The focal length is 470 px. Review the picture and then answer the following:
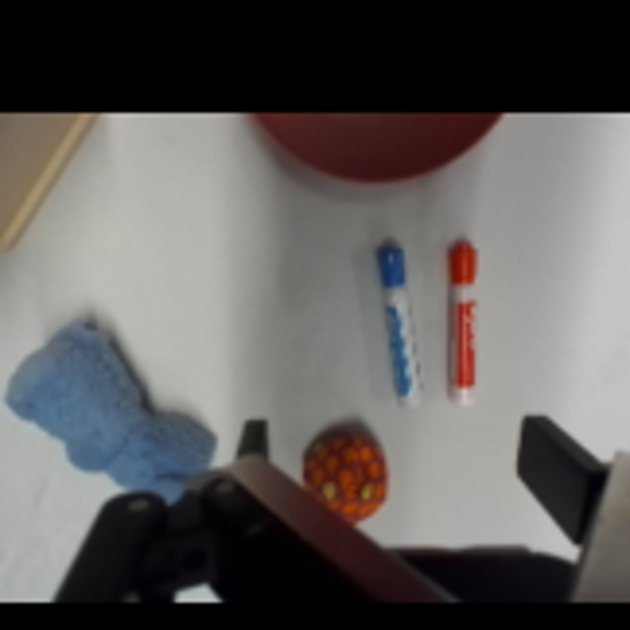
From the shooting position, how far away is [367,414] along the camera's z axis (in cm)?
37.4

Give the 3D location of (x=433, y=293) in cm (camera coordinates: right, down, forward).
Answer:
(8.9, -1.5, 36.0)

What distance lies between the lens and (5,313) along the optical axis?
34.9cm

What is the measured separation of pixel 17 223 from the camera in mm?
331

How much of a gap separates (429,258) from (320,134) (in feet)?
0.38

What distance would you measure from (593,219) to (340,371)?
21.4 cm

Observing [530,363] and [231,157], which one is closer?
[231,157]

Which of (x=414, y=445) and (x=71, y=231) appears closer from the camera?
(x=71, y=231)

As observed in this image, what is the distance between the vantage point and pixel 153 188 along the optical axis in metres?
0.34

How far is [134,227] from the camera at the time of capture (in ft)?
1.12

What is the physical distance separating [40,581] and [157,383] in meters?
0.22

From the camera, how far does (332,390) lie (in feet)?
1.21

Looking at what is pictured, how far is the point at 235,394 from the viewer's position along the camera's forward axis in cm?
36.7

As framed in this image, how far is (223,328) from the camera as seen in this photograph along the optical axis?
0.36 meters

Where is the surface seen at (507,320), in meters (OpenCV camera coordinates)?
(0.147, 0.005, 0.366)

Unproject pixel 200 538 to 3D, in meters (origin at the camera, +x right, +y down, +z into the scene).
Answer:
(-0.024, 0.047, 0.094)

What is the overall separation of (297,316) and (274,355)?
1.40 inches

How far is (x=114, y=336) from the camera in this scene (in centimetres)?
35.5

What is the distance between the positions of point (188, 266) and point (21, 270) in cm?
12.3

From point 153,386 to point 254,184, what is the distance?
172 millimetres
